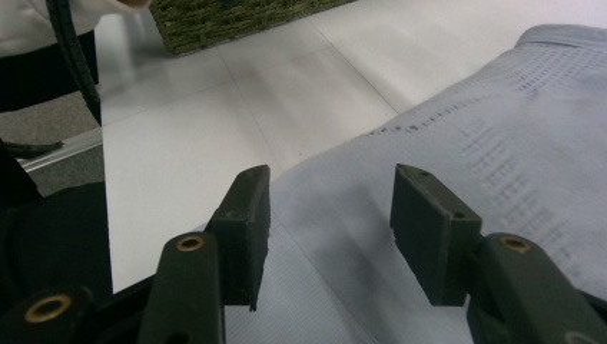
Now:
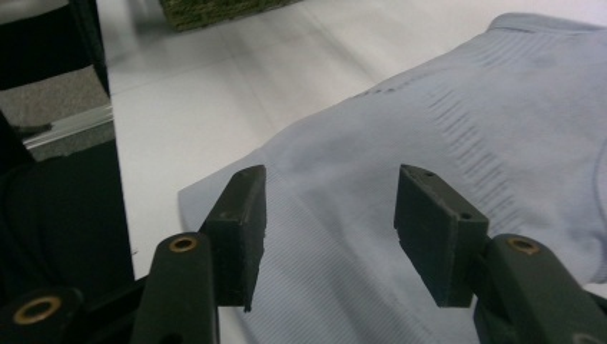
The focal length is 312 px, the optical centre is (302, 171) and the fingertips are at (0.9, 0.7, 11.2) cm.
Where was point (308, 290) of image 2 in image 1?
out of view
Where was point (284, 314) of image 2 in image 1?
out of view
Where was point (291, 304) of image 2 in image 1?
out of view
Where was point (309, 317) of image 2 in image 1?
out of view
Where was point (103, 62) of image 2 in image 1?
[95, 93]
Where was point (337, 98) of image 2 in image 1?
[348, 125]
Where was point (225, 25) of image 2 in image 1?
[225, 45]
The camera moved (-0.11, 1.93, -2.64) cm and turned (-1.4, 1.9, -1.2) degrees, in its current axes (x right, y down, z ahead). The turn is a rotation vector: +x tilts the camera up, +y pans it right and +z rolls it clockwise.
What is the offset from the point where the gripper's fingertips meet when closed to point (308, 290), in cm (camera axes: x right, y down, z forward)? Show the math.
Same point in image 1: out of view, so can't triangulate
Depth ≈ 15.1 cm
Right of the camera = (x - centre x) × depth / focal length = (308 - 302) × 15.1 / 312 = 0.3 cm
Down from the camera = (y - centre y) × depth / focal length = (290 - 171) × 15.1 / 312 = 5.8 cm
Offset = (right, down, depth) - fingertips = (0.3, 5.8, 15.1) - (0.9, 0.7, 11.2) = (-0.6, 5.1, 3.9) cm
Between the fingers? no
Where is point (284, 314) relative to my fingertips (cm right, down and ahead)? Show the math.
Same point in image 1: out of view, so can't triangulate
Depth ≈ 14.9 cm
Right of the camera = (x - centre x) × depth / focal length = (284 - 302) × 14.9 / 312 = -0.9 cm
Down from the camera = (y - centre y) × depth / focal length = (314 - 171) × 14.9 / 312 = 6.8 cm
Offset = (right, down, depth) - fingertips = (-0.9, 6.8, 14.9) - (0.9, 0.7, 11.2) = (-1.8, 6.1, 3.7) cm
Between the fingers? no
